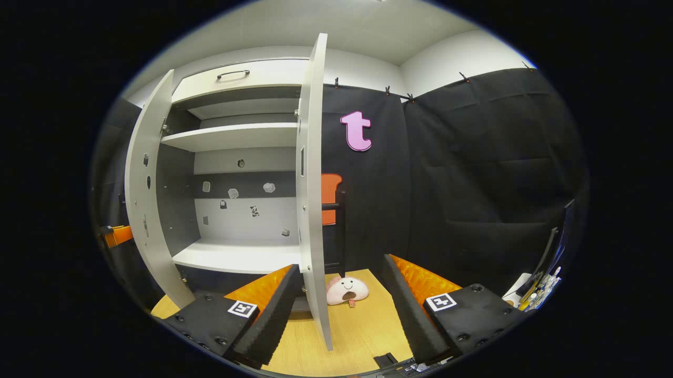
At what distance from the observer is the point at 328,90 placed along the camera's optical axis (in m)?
0.806

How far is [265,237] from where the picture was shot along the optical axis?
2.112 feet

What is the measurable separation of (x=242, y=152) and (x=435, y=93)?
1.150m

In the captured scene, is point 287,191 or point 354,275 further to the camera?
point 354,275

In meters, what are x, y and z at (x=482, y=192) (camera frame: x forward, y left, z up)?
(0.596, -0.709, 0.000)

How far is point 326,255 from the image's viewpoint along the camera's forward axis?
0.854 meters

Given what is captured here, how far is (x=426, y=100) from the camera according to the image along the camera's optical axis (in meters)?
0.824

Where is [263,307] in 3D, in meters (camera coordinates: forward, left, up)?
(0.067, 0.042, -0.074)

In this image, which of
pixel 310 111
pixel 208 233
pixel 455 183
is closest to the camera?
pixel 310 111

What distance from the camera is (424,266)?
2.807 ft

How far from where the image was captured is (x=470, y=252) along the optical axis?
61.9cm

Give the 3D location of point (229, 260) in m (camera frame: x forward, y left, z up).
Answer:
(0.434, 0.358, -0.254)

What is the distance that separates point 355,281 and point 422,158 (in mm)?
847

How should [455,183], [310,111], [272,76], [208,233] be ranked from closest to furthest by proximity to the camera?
1. [310,111]
2. [272,76]
3. [208,233]
4. [455,183]

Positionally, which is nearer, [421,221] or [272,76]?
[272,76]

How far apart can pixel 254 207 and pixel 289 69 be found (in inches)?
23.04

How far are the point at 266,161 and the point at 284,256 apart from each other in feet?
1.371

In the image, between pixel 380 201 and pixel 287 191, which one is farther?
pixel 380 201

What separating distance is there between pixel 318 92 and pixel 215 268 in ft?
1.857

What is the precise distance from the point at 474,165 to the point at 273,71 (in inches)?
37.54

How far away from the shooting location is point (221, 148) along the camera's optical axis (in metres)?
0.522

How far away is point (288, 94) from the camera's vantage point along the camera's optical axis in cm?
40.8

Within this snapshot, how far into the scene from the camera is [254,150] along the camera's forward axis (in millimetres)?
605
